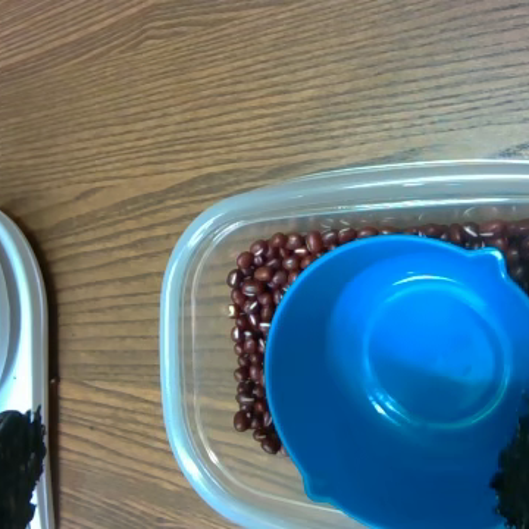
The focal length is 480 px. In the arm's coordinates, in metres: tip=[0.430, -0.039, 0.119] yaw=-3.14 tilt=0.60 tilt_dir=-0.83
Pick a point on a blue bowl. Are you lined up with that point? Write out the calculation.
Blue bowl: at (412, 360)
Going straight down, the gripper lands at: (382, 359)
Offset right in the image: about 0.011 m
Offset up in the image: about 0.001 m
Image right, in the arm's axes = (cos(yaw), sin(yaw)) = (cos(-3.14), sin(-3.14)) = (-1.000, -0.002)
Image up, in the arm's axes = (-sin(yaw), cos(yaw)) = (0.002, -1.000)
Move = offset right * image right + offset up * image up = 0.011 * (-1.000, -0.002) + 0.001 * (0.002, -1.000) = (-0.011, -0.001) m
Goal = tip + move = (0.430, -0.039) + (-0.011, -0.001) = (0.419, -0.040) m
Distance to move = sqrt((-0.011)^2 + (-0.001)^2) = 0.011 m
Lined up (within 0.02 m)? 0.011 < 0.02, so yes
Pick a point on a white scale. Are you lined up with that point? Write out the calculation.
White scale: at (8, 384)
Going straight down, the gripper lands at: (382, 359)
Offset right in the image: about -0.234 m
Offset up in the image: about -0.040 m
Image right, in the arm's axes = (cos(yaw), sin(yaw)) = (cos(-3.14), sin(-3.14)) = (-1.000, -0.002)
Image up, in the arm's axes = (-sin(yaw), cos(yaw)) = (0.002, -1.000)
Move = offset right * image right + offset up * image up = -0.234 * (-1.000, -0.002) + (-0.040) * (0.002, -1.000) = (0.234, 0.040) m
Goal = tip + move = (0.430, -0.039) + (0.234, 0.040) = (0.664, 0.001) m
Distance to move = sqrt(0.234^2 + 0.040^2) = 0.237 m
Lined up (within 0.02 m)? 0.237 >= 0.02, so no
